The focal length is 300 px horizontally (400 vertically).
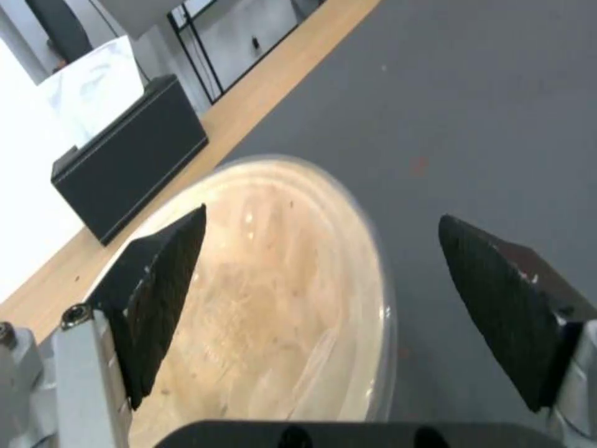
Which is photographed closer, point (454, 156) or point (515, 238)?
point (515, 238)

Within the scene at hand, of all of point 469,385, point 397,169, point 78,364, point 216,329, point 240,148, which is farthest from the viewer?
point 240,148

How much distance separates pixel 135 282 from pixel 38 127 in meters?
0.585

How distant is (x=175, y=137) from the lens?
0.461 meters

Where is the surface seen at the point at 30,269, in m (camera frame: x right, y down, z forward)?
(-0.485, 0.061, 0.535)

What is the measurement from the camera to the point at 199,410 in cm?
17.4

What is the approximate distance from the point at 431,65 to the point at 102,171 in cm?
42.5

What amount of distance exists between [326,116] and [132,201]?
29.7cm

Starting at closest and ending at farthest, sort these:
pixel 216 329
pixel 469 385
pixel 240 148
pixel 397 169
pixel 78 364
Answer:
1. pixel 78 364
2. pixel 469 385
3. pixel 216 329
4. pixel 397 169
5. pixel 240 148

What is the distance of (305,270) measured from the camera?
16.4 centimetres

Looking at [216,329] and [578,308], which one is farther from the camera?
[216,329]

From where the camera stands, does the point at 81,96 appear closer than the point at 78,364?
No

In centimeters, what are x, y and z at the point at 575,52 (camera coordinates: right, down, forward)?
(21.9, -10.2, 24.0)

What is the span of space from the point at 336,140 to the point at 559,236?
20.3 cm

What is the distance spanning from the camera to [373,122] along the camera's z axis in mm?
311

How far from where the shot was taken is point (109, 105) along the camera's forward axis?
1.478 feet

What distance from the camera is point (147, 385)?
8.4 centimetres

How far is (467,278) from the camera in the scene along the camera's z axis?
0.351ft

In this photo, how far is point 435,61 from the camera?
1.068ft

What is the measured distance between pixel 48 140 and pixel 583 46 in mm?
705

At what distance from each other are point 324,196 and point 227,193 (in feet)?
0.282

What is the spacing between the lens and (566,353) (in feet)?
0.237

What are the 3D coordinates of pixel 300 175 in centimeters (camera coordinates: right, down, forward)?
(0.1, -2.0, 16.6)
